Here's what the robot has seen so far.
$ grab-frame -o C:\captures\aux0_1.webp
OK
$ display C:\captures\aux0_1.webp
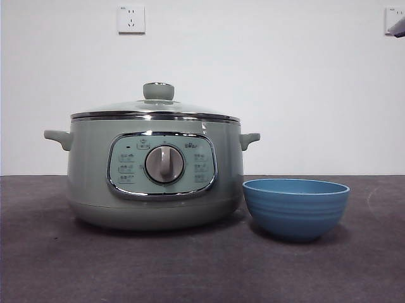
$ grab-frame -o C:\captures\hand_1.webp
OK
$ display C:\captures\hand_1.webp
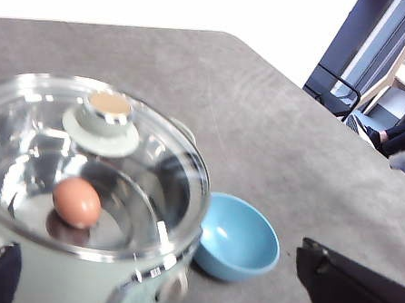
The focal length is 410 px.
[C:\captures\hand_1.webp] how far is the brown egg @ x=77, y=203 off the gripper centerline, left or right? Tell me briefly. Around 83 millimeters to the left.
